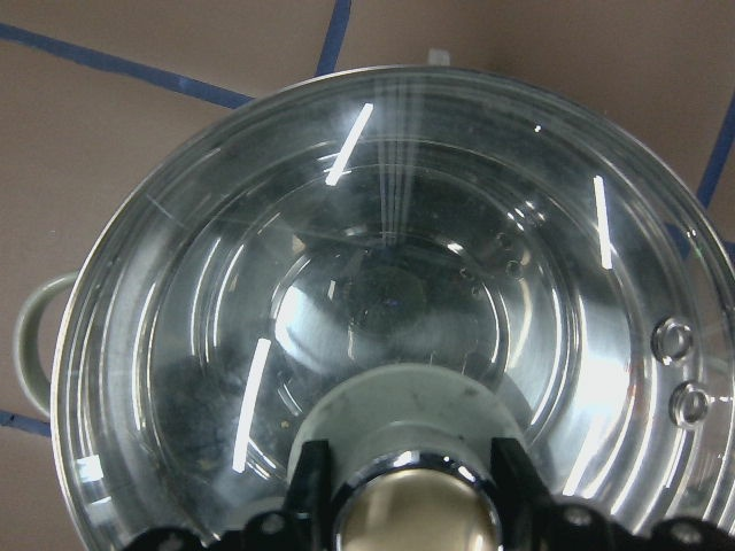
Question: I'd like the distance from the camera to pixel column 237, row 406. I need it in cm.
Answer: 21.5 centimetres, roughly.

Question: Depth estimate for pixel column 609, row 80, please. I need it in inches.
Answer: The camera is 12.4 inches from pixel column 609, row 80.

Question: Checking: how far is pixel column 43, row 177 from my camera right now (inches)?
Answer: Looks like 12.8 inches.

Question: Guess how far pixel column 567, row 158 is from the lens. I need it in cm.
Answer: I'd estimate 18.6 centimetres.

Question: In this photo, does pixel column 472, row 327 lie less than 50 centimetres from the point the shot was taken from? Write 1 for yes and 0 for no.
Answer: 1

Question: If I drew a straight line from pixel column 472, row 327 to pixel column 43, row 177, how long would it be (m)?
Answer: Approximately 0.274 metres.

